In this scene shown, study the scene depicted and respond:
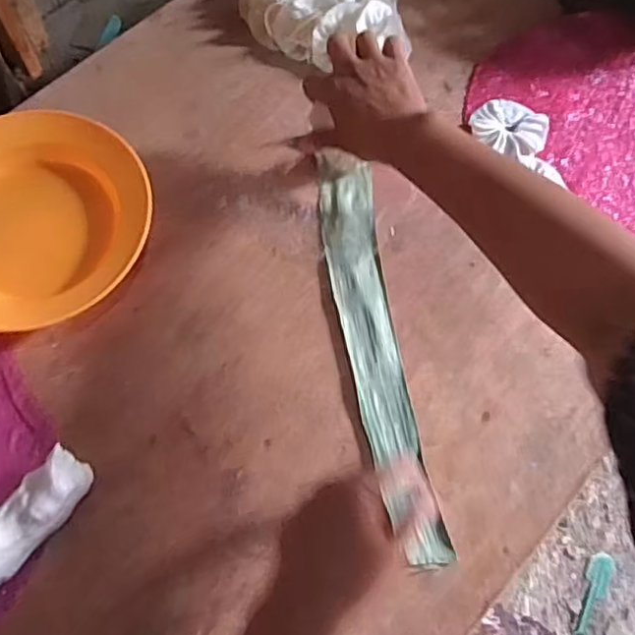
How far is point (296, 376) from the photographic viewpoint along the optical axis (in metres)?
0.578

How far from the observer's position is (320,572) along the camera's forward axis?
1.402 feet

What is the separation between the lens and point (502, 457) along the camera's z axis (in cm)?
56.8

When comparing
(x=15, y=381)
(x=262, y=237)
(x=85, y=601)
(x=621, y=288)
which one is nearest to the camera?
(x=621, y=288)

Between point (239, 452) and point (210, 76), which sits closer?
point (239, 452)

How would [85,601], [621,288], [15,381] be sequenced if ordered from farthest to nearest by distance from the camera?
[15,381] > [85,601] > [621,288]

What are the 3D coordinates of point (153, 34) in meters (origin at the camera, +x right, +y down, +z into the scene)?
(-0.181, -0.313, 0.702)

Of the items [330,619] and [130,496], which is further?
[130,496]

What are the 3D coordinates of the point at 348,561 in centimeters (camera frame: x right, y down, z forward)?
(2.0, 15.6, 43.1)

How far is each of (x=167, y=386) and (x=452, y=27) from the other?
505mm

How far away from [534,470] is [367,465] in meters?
0.142

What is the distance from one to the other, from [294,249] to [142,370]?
179mm

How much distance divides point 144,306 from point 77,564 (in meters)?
0.219

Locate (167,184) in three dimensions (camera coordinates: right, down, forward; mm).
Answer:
(-148, -132, 634)

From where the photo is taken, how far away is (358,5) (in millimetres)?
678

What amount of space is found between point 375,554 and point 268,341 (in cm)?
21.6

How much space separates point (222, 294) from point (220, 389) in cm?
8.9

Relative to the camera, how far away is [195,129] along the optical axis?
0.661 metres

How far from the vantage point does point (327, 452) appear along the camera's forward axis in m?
0.557

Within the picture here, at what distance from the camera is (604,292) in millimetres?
405

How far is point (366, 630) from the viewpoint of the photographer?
512 mm

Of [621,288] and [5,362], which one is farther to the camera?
[5,362]

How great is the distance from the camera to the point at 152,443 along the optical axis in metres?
0.557
